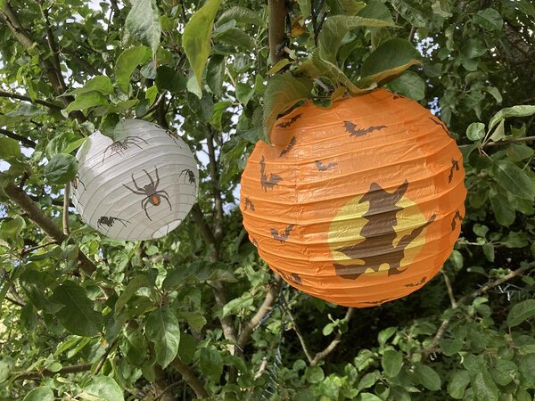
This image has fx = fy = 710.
Does the white paper lantern at pixel (135, 182) fit in 9 cm of space side to side?
no

Width of the orange paper lantern at pixel (357, 198) please. In cm, please. Just the number.
26.0

How far does the camera sit from the white paper lantern at pixel (135, 182)? In cm, please. Just the number.
96.8

depth of the orange paper lantern at pixel (357, 198)
In cm, please. Just the number.
79.9

